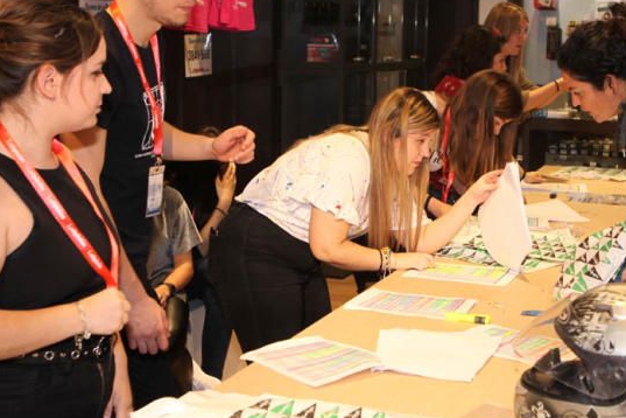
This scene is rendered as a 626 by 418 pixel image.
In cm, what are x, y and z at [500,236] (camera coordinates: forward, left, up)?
(300, -58, -8)

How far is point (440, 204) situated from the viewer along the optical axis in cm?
387

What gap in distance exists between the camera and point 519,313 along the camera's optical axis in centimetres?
255

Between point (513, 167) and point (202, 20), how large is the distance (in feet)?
7.93

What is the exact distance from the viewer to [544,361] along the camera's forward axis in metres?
1.77

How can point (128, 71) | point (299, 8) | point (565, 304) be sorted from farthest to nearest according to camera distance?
point (299, 8) → point (128, 71) → point (565, 304)

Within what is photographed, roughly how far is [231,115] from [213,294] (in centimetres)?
236

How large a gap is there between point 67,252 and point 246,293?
1.20 metres

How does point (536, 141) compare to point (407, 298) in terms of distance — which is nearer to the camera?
point (407, 298)

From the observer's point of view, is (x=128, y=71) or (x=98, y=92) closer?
(x=98, y=92)

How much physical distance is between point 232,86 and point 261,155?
2.02ft

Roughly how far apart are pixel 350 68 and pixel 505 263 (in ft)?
12.0

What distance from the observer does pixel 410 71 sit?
8290 mm

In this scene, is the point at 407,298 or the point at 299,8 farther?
the point at 299,8

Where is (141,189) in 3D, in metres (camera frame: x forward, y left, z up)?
(2.80, 0.47, 0.05)

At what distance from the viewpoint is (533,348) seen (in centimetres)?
217

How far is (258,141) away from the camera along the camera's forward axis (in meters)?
6.23

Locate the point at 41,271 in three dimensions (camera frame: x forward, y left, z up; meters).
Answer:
(1.86, 0.49, -0.11)

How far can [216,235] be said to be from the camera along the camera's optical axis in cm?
319

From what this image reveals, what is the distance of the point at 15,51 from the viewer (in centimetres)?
191

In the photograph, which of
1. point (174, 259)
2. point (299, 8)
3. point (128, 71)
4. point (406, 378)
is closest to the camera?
point (406, 378)

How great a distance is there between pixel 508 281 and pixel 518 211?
0.71 ft

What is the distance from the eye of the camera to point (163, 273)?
353 centimetres
